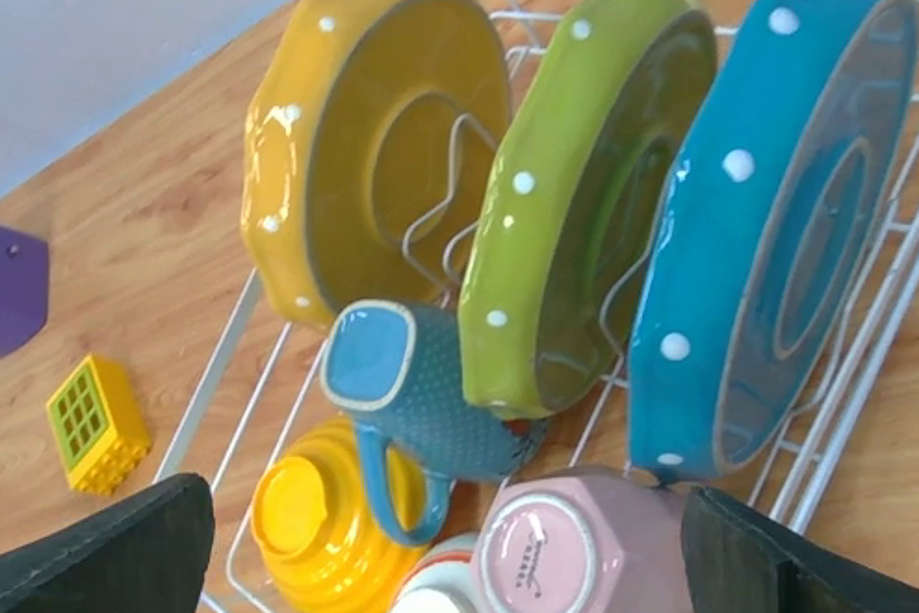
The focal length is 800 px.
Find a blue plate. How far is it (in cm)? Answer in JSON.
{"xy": [769, 207], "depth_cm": 20.8}
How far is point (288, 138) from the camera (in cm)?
32.6
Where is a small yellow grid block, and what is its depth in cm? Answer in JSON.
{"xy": [91, 407], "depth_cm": 62.9}
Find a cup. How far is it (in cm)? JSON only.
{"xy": [578, 565], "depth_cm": 26.0}
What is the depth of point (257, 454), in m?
0.562
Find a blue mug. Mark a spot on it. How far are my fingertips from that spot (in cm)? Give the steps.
Where the fingertips would meet: pixel (442, 495), depth ≈ 14.9 cm
Blue mug: pixel (392, 355), depth ≈ 34.0 cm
Forward = object depth - fingertip depth = 34.0 - 14.9 = 19.1 cm
Right of the fingertips ≈ -2.9 cm
Down from the fingertips ≈ -3.6 cm
Straight-line distance = √(forward² + right² + down²) = √(19.1² + (-2.9)² + (-3.6)²) = 19.7 cm
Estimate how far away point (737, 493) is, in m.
0.377
